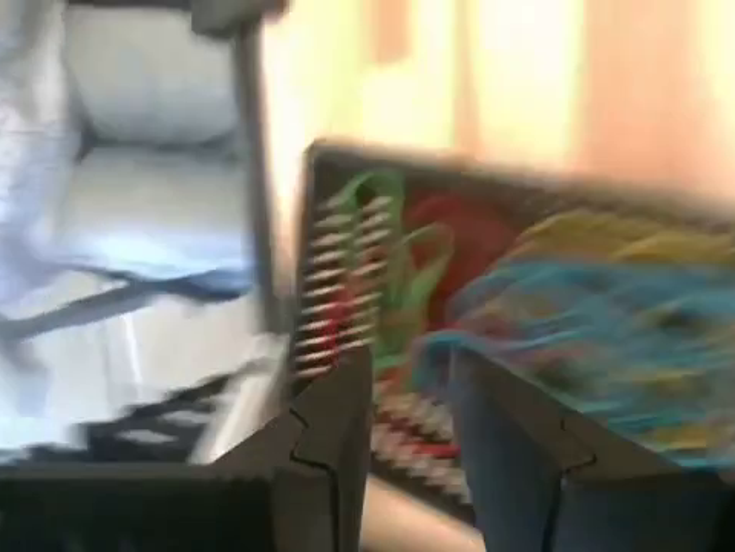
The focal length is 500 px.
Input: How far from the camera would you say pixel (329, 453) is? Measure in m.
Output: 0.061
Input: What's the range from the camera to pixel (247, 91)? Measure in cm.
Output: 24.7
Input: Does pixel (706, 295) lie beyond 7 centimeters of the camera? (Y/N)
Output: Y.
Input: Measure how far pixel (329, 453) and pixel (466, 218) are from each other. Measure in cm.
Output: 14.5
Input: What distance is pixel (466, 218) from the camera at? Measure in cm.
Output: 19.3
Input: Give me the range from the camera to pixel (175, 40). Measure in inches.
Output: 22.4
